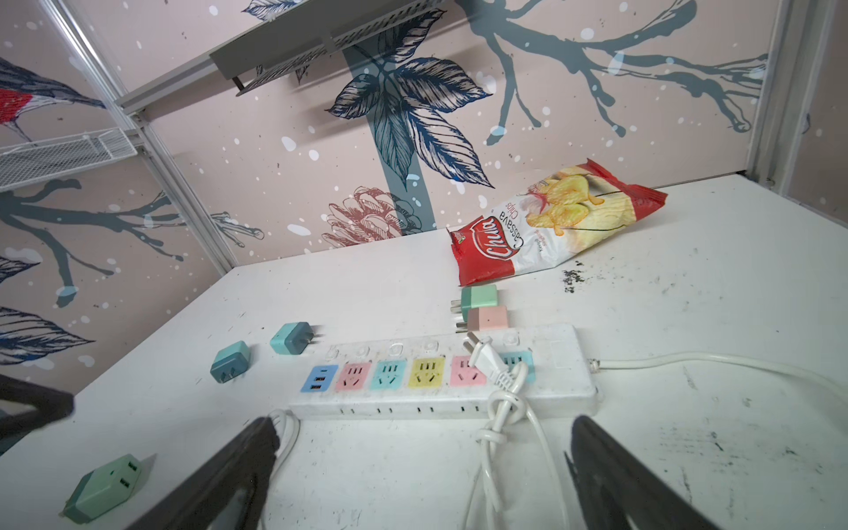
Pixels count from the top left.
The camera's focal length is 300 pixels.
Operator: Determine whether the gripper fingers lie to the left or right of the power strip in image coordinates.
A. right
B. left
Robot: A
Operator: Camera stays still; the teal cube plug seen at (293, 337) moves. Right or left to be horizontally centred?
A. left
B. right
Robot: B
